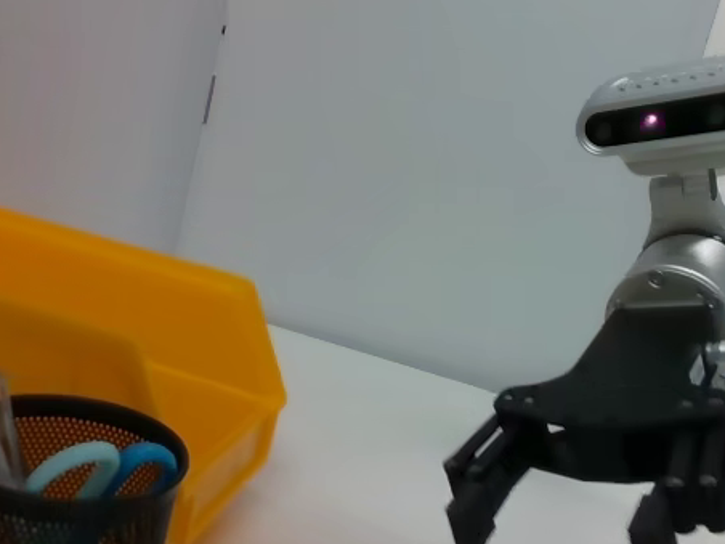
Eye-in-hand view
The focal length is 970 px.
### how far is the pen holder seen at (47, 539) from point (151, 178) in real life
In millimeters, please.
~534 mm

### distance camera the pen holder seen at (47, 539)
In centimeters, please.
~30.8 cm

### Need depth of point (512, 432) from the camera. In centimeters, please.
~40.0 cm

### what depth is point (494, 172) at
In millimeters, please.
~823 mm

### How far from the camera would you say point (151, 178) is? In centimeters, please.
~81.2 cm

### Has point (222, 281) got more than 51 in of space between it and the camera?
Nope

